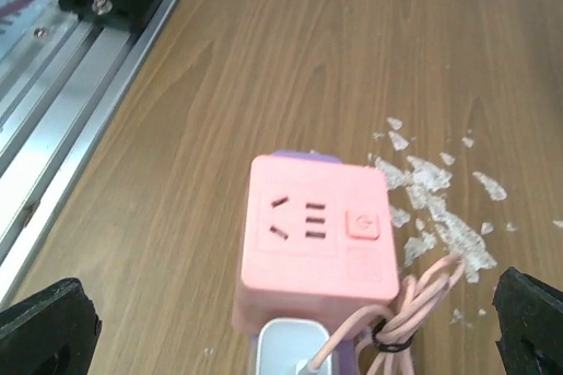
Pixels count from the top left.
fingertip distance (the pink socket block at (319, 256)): 0.064 m
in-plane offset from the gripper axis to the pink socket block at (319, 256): 0.009 m to the right; 0.032 m down
